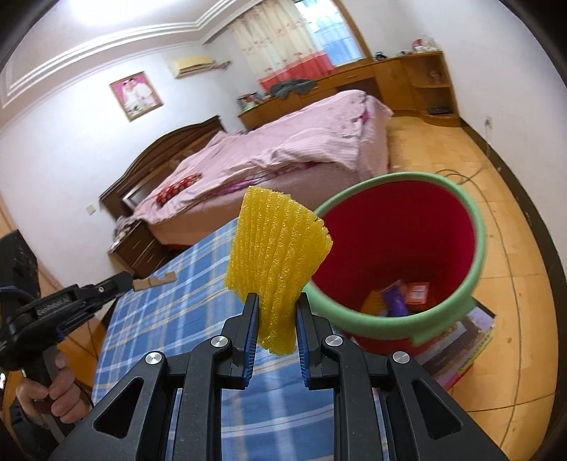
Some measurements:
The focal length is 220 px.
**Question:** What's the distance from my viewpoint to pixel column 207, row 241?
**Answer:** 508mm

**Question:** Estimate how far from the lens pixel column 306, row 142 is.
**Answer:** 779mm

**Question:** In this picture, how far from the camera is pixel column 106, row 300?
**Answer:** 153mm

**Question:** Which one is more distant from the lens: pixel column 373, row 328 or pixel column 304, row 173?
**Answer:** pixel column 304, row 173

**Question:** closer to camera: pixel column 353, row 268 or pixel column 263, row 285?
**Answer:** pixel column 263, row 285

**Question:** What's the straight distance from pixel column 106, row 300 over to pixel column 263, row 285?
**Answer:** 162mm

